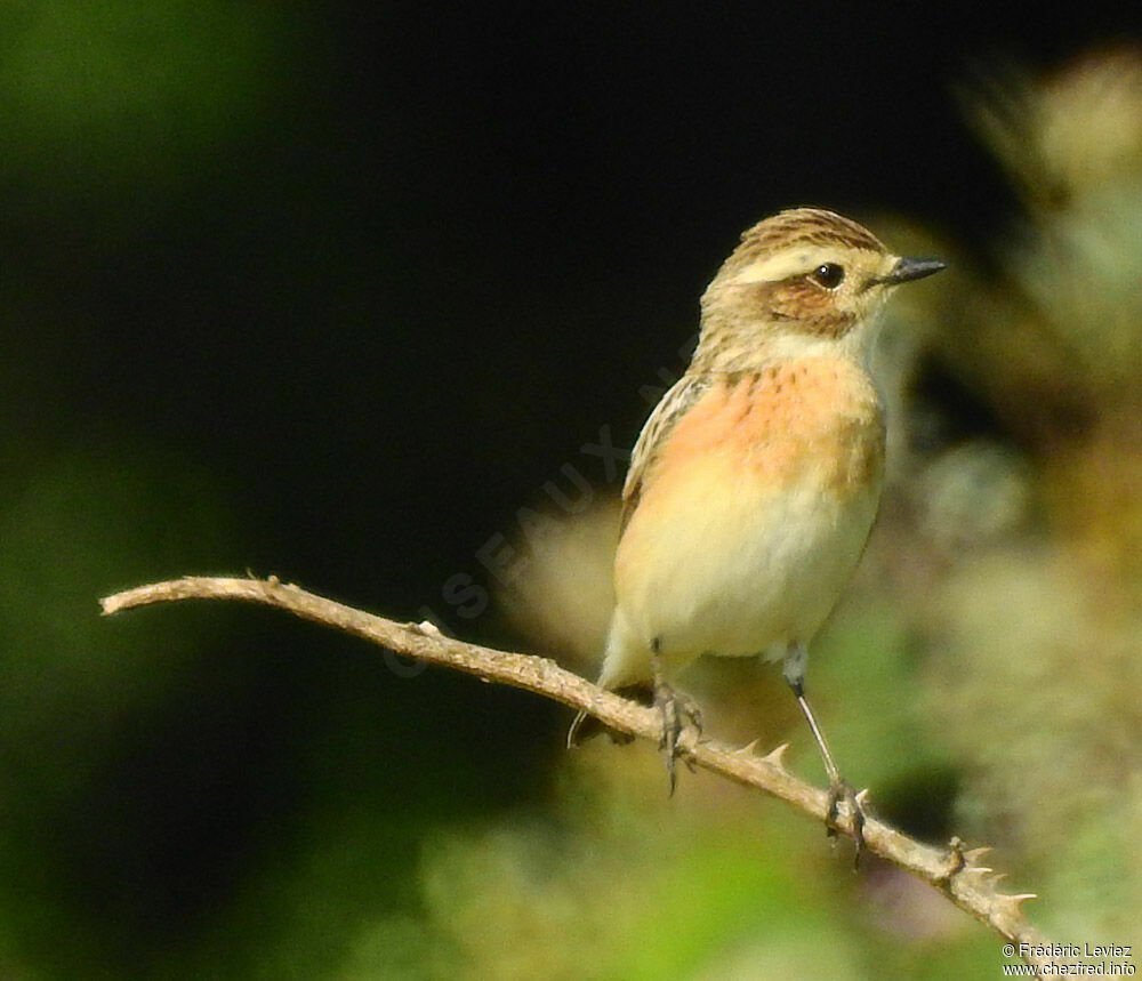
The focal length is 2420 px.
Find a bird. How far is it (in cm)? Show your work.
Location: (755, 472)
Edges: (673, 787), (833, 211)
Apparent size = sqrt((833 - 673)^2 + (787 - 211)^2) = 598 px
Physical size: about 10.8 cm
Distance = focal length * physical size / apparent size = 2420 * 10.8 / 598 = 43.7 cm
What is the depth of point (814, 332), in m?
0.450
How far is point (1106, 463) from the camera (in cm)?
29.8
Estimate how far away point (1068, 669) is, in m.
0.293
